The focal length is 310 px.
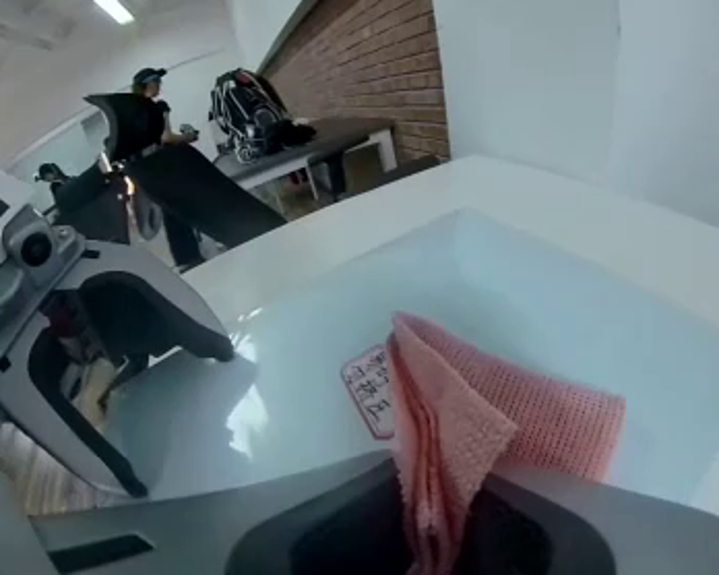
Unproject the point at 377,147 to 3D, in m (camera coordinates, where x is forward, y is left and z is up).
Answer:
(1.338, -0.059, 0.620)

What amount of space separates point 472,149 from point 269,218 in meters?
0.693

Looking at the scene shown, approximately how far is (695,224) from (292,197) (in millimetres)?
3350

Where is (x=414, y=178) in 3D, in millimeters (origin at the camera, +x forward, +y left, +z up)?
(537, -92, 195)

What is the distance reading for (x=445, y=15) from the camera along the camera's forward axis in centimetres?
48.8

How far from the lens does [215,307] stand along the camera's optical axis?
0.378 metres

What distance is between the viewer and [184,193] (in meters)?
0.732

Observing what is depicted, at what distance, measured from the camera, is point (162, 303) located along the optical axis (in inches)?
7.03

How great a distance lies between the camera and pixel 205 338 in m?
0.181

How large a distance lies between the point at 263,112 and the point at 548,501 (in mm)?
1628

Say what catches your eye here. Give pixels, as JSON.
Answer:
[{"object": "cloth", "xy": [498, 404]}]

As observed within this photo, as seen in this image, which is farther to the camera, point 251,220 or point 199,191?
point 251,220

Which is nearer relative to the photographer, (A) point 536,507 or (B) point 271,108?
(A) point 536,507

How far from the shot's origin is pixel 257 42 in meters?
2.625

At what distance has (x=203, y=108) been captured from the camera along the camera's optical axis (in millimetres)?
4414

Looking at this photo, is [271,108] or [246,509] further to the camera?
[271,108]

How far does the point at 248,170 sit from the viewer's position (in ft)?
3.917

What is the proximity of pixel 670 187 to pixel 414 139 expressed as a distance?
0.989 meters
